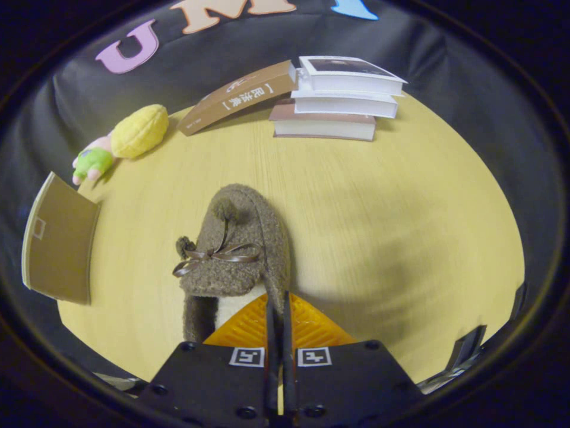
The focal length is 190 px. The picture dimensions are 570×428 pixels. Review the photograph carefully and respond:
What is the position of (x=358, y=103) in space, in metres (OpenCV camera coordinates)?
(0.106, -0.182, 0.222)

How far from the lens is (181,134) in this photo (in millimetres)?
372

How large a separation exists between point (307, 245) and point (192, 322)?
152 mm

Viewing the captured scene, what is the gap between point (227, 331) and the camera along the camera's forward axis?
0.088 metres

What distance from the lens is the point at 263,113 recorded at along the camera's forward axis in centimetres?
34.1

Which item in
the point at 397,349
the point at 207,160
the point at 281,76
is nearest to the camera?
the point at 397,349

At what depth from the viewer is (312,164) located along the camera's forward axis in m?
0.264

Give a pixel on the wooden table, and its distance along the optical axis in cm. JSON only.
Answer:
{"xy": [384, 208], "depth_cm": 22.0}

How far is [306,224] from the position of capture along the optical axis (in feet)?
0.744

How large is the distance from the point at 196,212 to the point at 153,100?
66.3 centimetres

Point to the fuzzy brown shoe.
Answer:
[236, 250]

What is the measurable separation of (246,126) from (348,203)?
0.249 metres

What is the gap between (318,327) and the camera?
0.094 m

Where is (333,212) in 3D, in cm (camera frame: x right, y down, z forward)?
(5.9, -0.2, 22.8)

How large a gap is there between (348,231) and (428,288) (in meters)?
0.130

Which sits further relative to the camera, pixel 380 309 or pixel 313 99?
pixel 313 99

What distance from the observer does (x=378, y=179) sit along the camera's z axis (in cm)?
23.8

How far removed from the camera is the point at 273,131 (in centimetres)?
30.6

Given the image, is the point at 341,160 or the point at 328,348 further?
the point at 341,160
